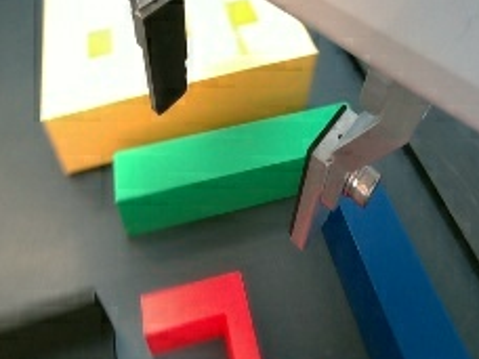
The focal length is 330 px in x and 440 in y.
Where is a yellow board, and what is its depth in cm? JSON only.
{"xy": [248, 59], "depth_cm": 27.6}
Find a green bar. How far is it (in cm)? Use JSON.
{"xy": [190, 179], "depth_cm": 24.4}
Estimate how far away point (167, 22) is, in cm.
15.1
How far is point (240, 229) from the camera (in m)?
0.269
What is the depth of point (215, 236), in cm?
26.6
